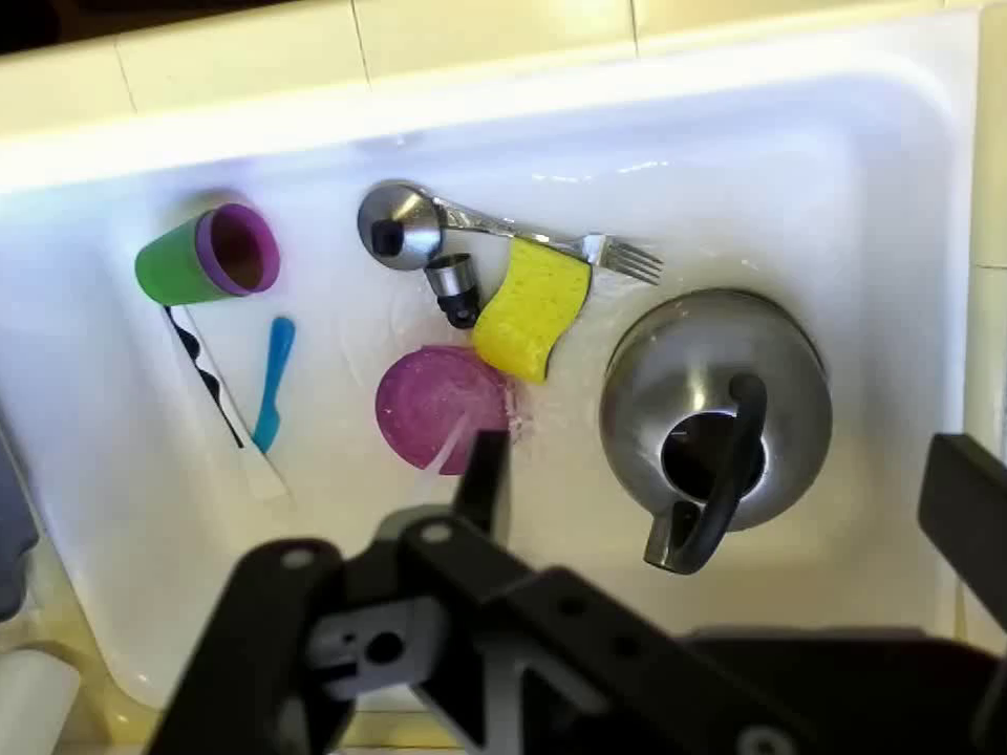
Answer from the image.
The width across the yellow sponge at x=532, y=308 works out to 7.1 centimeters.
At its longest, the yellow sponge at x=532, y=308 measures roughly 11.9 centimeters.
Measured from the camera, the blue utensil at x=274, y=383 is 74.2 centimeters away.
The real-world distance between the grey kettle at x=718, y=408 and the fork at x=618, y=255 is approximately 16.4 centimeters.
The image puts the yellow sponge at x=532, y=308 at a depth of 65.5 centimeters.
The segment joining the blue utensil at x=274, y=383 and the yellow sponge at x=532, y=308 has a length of 27.5 centimeters.
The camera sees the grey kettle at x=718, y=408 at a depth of 55.0 centimeters.
